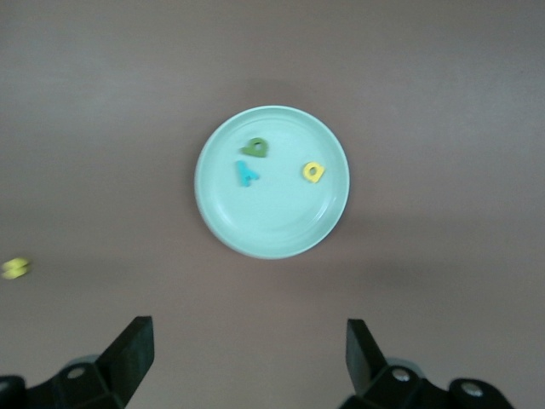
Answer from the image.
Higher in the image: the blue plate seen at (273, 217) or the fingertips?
The blue plate seen at (273, 217)
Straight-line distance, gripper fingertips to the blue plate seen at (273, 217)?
Around 11.7 inches
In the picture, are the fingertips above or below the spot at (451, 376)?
Above
